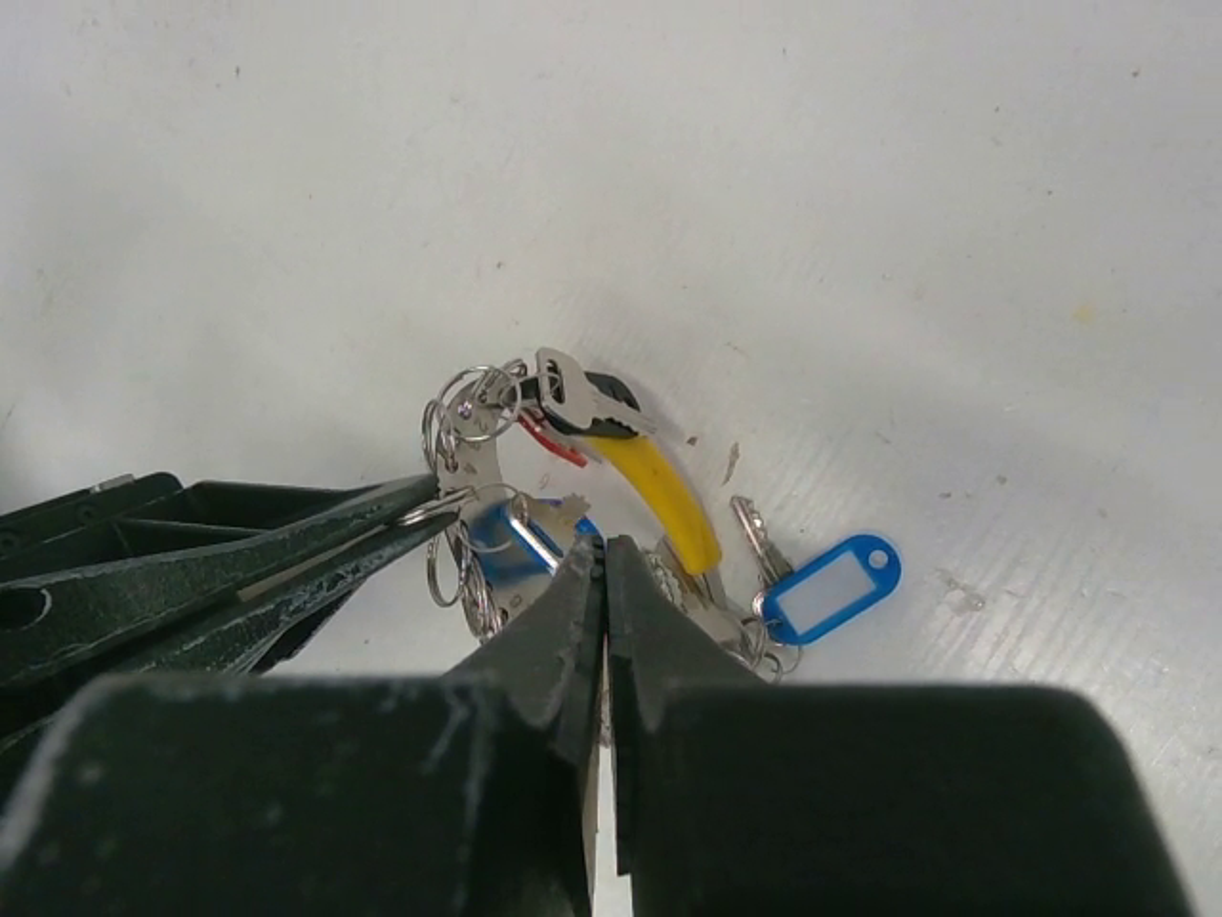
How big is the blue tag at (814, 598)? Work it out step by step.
True span ~ 4.8 cm
Edges: (770, 626), (896, 550)
Apparent span = sqrt((896 - 770)**2 + (626 - 550)**2) = 147 px
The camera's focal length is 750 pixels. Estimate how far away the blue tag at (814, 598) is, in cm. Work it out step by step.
Depth = focal length * true span / apparent span = 750 * 4.8 / 147 = 24.5 cm
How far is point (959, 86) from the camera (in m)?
0.25
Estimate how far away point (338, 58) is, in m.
0.35
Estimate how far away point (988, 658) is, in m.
0.23
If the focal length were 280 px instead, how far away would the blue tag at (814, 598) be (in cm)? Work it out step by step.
Depth = focal length * true span / apparent span = 280 * 4.8 / 147 = 9.1 cm
